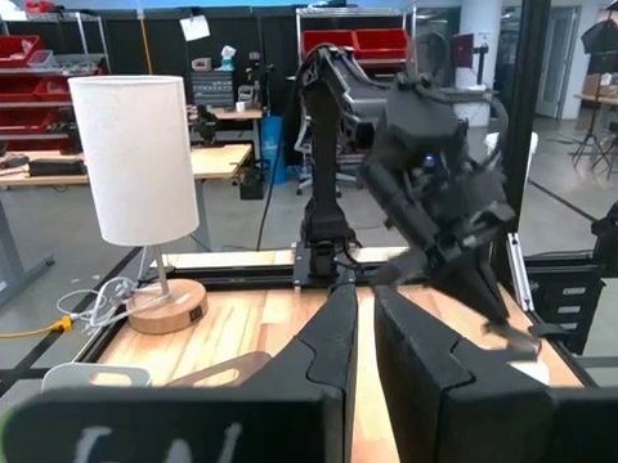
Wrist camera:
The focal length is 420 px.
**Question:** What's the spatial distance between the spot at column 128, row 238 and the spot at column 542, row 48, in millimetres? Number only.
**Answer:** 743

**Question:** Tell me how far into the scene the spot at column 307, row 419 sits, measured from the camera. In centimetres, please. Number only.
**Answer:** 3.5

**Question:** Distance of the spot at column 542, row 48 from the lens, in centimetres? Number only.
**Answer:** 67.4

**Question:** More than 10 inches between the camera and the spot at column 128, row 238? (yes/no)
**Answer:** yes

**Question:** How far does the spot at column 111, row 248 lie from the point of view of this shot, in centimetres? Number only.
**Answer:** 316.9

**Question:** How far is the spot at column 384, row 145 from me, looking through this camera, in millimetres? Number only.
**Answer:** 383

